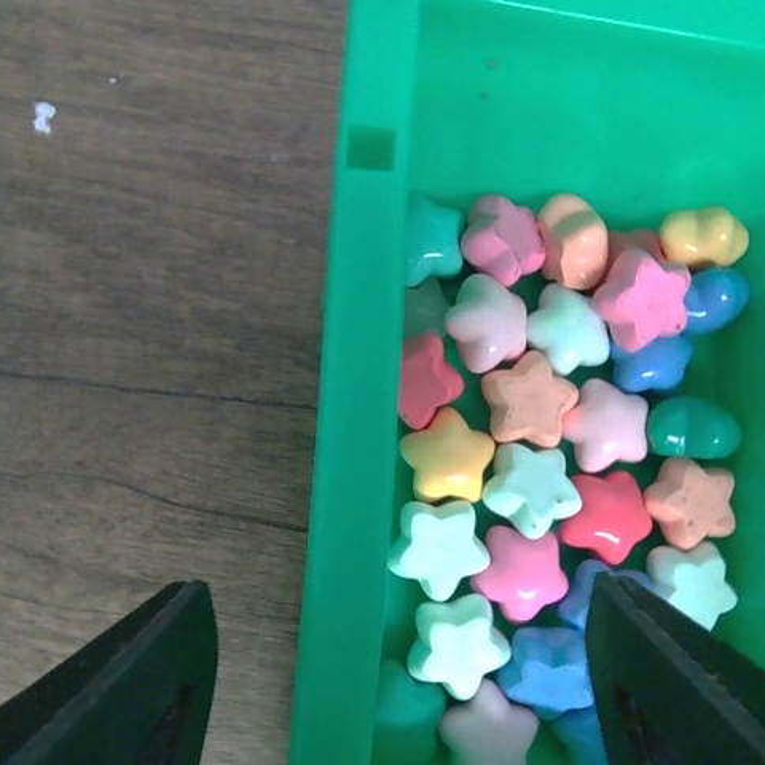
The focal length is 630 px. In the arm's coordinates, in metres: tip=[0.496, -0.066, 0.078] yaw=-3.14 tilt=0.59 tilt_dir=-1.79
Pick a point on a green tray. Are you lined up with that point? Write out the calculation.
Green tray: at (759, 107)
Spot straight below the gripper: (365, 559)
Error right in the picture ≈ 0.068 m
Error up in the picture ≈ 0.089 m
Picture right, in the arm's axes = (cos(yaw), sin(yaw)) = (cos(-3.14), sin(-3.14)) = (-1.000, -0.002)
Picture up, in the arm's axes = (-sin(yaw), cos(yaw)) = (0.002, -1.000)
Move = error right × picture right + error up × picture up = 0.068 × (-1.000, -0.002) + 0.089 × (0.002, -1.000) = (-0.068, -0.089) m
Goal = tip + move = (0.496, -0.066) + (-0.068, -0.089) = (0.428, -0.155) m
Distance to move = √((-0.068)² + (-0.089)²) = 0.112 m
Lined up (within 0.02 m)? 0.112 ≥ 0.02, so no
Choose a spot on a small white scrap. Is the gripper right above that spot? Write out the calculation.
Small white scrap: at (43, 110)
Spot straight below the gripper: (365, 559)
Error right in the picture ≈ -0.084 m
Error up in the picture ≈ 0.114 m
Picture right, in the arm's axes = (cos(yaw), sin(yaw)) = (cos(-3.14), sin(-3.14)) = (-1.000, -0.002)
Picture up, in the arm's axes = (-sin(yaw), cos(yaw)) = (0.002, -1.000)
Move = error right × picture right + error up × picture up = -0.084 × (-1.000, -0.002) + 0.114 × (0.002, -1.000) = (0.084, -0.114) m
Goal = tip + move = (0.496, -0.066) + (0.084, -0.114) = (0.580, -0.180) m
Distance to move = √(0.084² + (-0.114)²) = 0.142 m
Lined up (within 0.02 m)? 0.142 ≥ 0.02, so no
